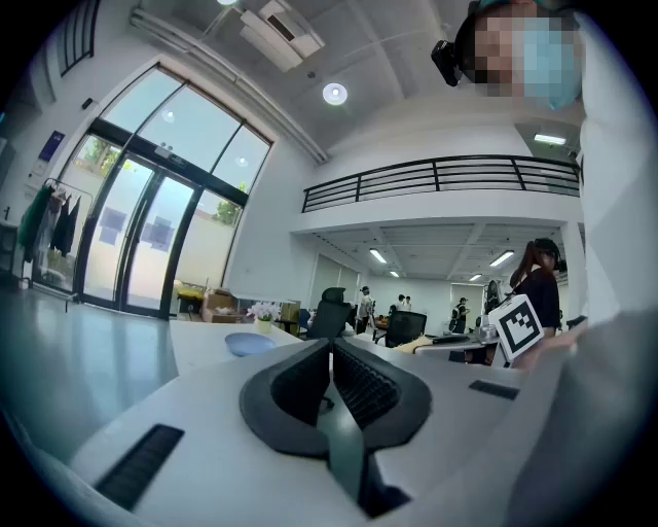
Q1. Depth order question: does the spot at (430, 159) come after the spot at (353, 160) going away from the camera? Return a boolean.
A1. false

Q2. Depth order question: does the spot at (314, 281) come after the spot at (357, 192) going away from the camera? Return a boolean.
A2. true

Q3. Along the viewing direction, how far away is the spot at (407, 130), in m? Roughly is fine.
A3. 2.7 m

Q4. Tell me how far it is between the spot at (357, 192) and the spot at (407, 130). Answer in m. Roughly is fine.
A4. 2.1 m

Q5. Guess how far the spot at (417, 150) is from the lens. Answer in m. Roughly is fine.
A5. 2.5 m

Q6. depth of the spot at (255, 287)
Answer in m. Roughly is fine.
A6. 3.0 m

